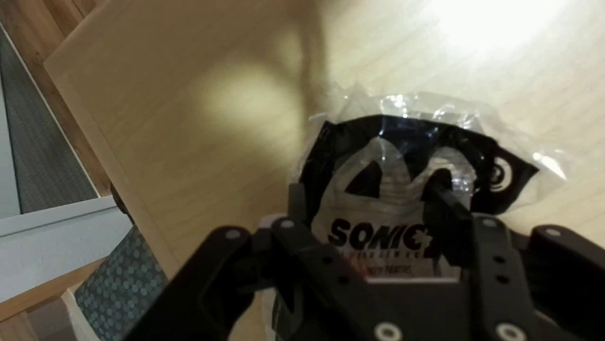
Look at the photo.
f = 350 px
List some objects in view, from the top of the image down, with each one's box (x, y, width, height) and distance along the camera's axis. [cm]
gray rug: [0, 32, 97, 182], 131.3 cm
black clear plastic bag: [263, 86, 308, 254], 15.9 cm

